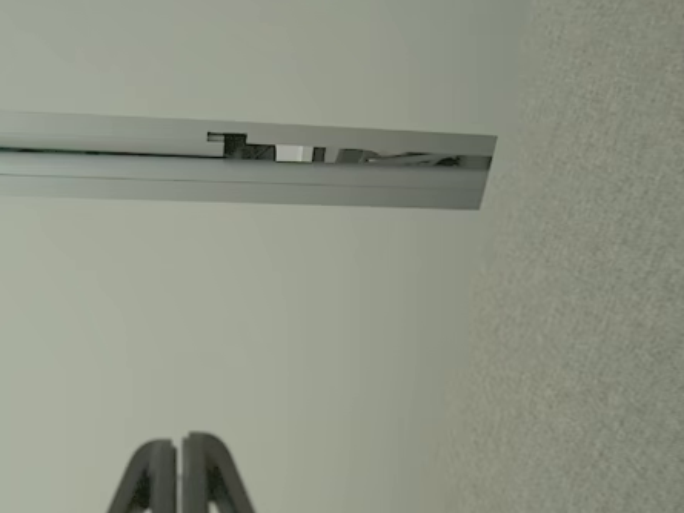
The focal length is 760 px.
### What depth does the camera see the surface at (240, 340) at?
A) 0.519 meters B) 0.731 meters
B

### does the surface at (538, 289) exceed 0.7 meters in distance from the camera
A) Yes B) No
B

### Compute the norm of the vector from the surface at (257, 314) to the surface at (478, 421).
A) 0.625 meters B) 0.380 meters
B

